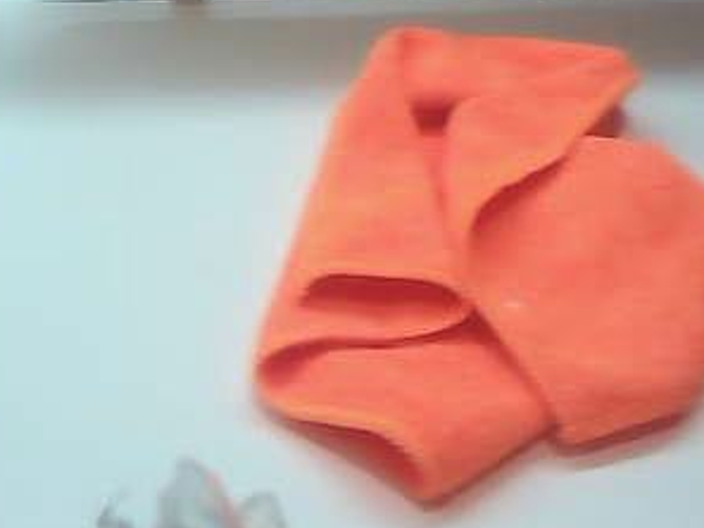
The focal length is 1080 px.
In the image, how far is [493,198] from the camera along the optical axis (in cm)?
39.5

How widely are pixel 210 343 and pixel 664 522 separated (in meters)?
0.15

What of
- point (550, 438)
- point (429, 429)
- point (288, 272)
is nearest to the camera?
point (429, 429)

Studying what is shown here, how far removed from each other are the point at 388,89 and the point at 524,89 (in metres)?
0.06

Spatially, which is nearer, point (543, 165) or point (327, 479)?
point (327, 479)

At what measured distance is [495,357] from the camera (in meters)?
0.35

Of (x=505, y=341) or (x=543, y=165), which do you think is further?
(x=543, y=165)

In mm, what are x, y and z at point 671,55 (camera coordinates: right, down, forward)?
(163, -107, 564)

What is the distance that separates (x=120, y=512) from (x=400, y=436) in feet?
0.26

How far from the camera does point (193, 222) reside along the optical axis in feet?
1.37

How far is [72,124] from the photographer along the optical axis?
47.6 centimetres

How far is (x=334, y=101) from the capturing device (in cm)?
50.8

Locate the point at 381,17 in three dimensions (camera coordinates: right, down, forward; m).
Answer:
(0.017, -0.137, 0.593)

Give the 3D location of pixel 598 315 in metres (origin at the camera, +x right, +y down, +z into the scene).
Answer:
(0.079, 0.016, 0.360)

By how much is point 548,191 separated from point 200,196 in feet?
0.45

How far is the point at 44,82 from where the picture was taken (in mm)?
511

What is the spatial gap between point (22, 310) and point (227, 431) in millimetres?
92

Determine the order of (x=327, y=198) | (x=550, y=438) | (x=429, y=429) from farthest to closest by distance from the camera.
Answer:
(x=327, y=198) → (x=550, y=438) → (x=429, y=429)

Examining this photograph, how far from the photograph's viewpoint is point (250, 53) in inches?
21.55

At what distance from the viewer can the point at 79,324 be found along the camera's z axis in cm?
36.3

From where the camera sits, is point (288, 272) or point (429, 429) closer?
point (429, 429)

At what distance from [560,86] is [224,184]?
147mm

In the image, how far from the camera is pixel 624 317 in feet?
1.17
